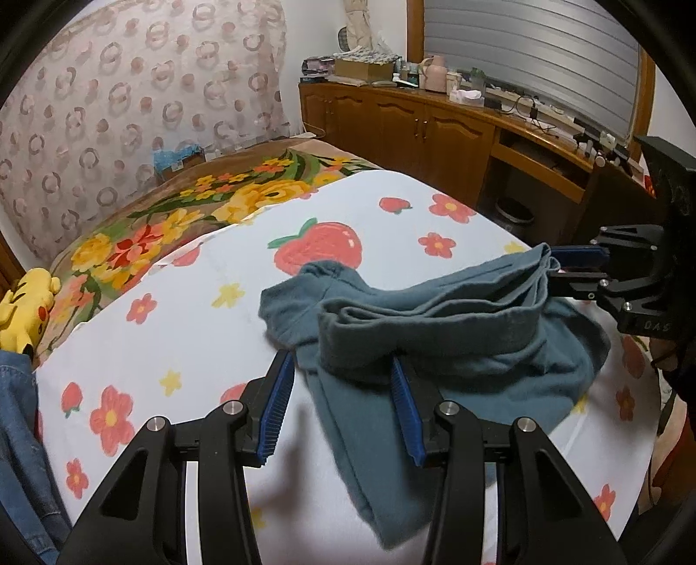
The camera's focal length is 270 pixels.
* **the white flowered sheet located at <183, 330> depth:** 177 mm
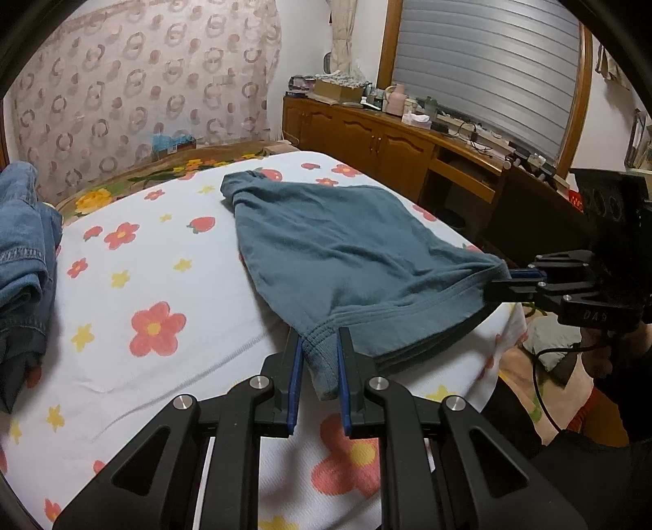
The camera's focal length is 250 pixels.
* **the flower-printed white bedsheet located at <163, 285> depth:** 197 mm
